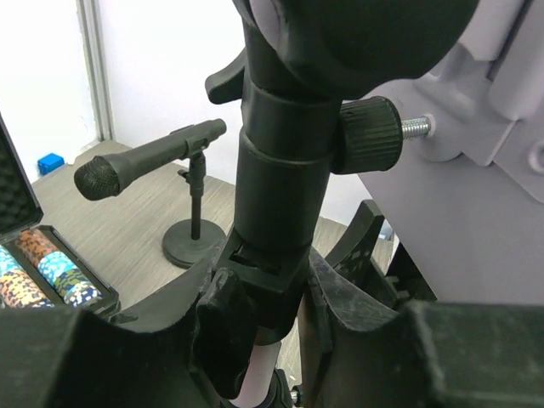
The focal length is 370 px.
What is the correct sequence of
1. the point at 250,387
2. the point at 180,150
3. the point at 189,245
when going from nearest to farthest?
the point at 250,387
the point at 180,150
the point at 189,245

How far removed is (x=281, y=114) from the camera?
79mm

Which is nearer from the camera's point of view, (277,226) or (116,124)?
(277,226)

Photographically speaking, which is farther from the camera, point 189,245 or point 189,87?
point 189,87

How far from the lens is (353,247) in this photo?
27.9 cm

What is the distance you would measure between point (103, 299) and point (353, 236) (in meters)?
0.362

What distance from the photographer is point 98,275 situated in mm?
513

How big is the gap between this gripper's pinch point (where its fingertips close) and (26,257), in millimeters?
506

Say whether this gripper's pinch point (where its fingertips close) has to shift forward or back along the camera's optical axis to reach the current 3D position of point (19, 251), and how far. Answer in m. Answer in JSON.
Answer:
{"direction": "forward", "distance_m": 0.375}

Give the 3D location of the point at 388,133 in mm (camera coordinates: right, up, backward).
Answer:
(28, 17, -89)

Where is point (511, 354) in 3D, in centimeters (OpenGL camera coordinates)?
(2.1, -1.3, -3.1)

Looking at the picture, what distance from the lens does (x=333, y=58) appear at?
6.1cm

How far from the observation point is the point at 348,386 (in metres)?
0.064

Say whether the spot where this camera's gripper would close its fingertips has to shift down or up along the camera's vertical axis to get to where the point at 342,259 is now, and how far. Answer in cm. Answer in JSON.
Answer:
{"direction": "down", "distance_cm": 2.4}

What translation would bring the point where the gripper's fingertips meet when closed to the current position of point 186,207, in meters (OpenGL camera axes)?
(-0.166, 0.011, -0.585)

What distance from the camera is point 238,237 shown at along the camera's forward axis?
10.9 centimetres

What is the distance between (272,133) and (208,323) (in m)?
0.048

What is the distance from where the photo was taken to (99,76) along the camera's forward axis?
2.668 ft

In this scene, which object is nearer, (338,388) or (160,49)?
(338,388)

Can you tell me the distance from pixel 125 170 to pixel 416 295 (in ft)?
1.064

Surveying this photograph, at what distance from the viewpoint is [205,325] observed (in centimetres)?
9.0

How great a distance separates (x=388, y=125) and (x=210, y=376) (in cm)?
8.2

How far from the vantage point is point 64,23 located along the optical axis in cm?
71.3

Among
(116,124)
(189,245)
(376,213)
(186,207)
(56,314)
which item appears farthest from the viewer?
(116,124)

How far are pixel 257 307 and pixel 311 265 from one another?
0.069 ft

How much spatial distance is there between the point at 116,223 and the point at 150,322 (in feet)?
2.159

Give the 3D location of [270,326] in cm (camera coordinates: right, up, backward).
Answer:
(0.0, -3.8, -11.3)
